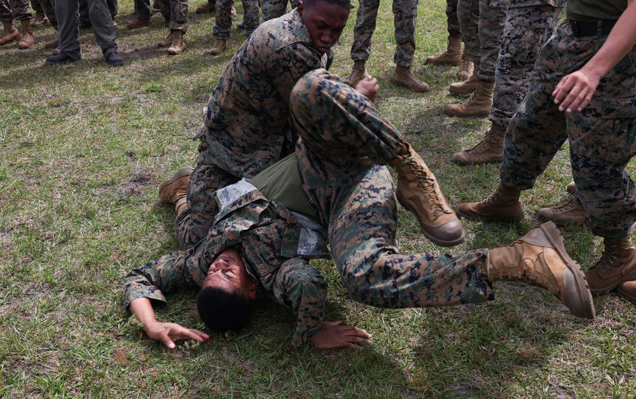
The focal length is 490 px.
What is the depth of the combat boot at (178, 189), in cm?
380.5
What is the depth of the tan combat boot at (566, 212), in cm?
337.9
